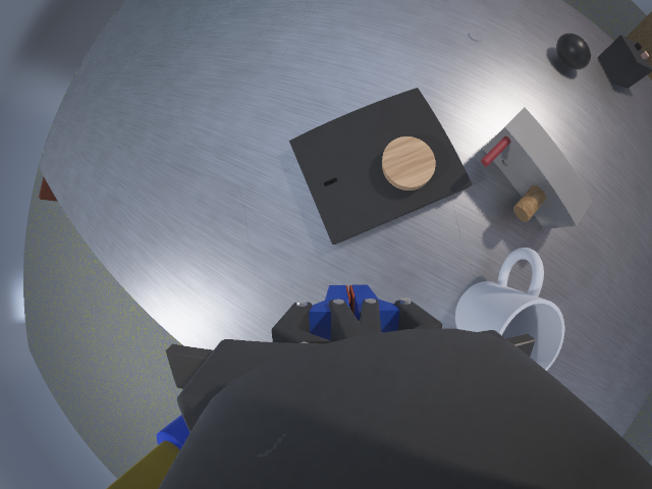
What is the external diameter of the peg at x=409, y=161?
about 4.9 centimetres
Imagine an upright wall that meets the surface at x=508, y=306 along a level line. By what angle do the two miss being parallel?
about 0 degrees
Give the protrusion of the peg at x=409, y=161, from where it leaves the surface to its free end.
about 1.4 centimetres
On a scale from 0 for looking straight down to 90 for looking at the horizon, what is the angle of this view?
about 11 degrees
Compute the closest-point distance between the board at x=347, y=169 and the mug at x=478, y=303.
about 7.4 centimetres
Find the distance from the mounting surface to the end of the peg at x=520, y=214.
about 3.3 centimetres
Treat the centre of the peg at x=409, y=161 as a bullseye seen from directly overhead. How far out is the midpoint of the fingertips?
about 11.7 centimetres
